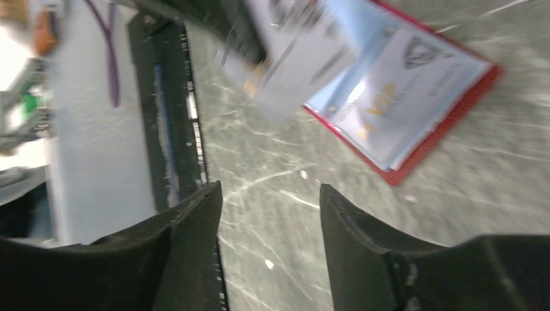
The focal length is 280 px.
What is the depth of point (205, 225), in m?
0.115
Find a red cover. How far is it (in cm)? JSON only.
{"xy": [394, 176], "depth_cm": 21.4}
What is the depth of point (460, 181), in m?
0.195
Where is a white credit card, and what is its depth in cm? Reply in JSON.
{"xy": [399, 100], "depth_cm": 20.4}
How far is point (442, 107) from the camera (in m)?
0.190
